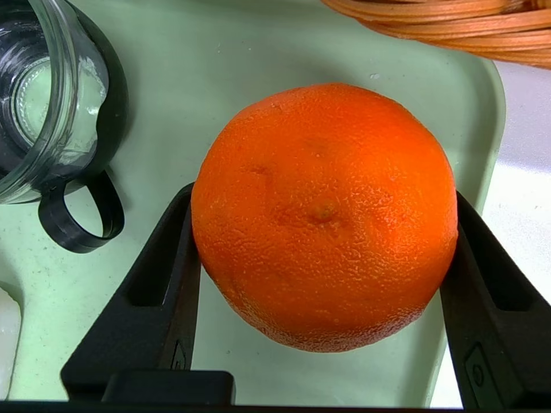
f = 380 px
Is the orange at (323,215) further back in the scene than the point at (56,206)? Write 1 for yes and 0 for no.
0
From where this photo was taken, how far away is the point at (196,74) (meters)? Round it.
0.16 m
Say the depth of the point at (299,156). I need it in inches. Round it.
3 in
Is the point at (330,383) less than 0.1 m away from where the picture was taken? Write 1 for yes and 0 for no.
0
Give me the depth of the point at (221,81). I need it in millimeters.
159 mm
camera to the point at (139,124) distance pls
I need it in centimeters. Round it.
16 cm
